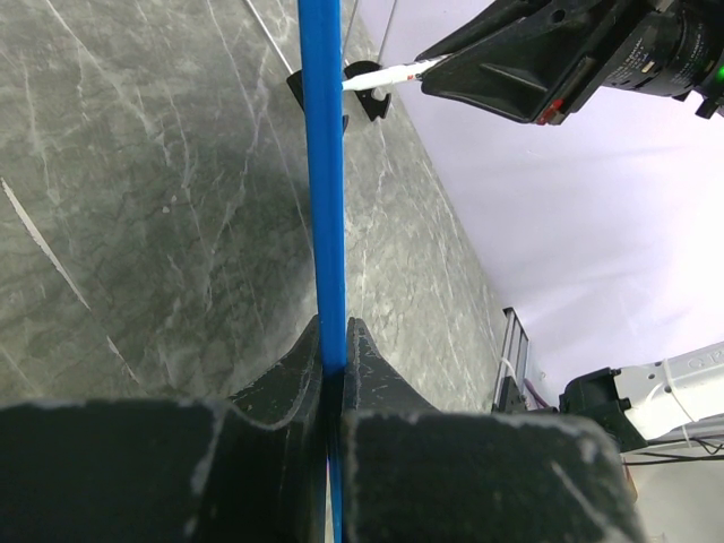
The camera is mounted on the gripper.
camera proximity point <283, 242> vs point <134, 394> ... point <134, 394>
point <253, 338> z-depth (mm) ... 269
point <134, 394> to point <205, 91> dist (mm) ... 215
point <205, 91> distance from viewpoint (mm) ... 311
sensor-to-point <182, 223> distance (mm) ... 255
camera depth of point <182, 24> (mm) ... 315
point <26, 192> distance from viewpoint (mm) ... 190
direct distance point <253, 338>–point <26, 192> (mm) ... 135
